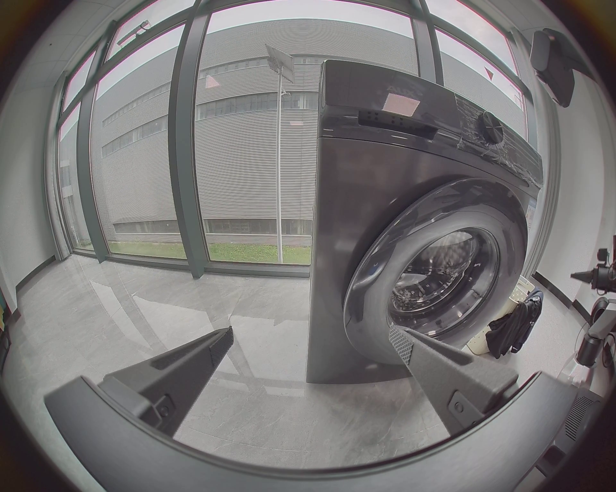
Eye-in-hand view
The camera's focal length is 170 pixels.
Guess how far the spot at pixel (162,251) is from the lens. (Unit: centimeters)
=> around 111.8 cm
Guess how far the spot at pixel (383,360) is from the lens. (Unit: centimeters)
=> around 35.0 cm
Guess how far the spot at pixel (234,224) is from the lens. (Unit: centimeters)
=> around 103.7 cm
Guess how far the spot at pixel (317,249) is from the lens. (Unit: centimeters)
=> around 26.7 cm
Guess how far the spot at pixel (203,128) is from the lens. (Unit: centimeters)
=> around 78.2 cm
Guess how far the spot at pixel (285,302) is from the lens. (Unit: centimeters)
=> around 89.4 cm
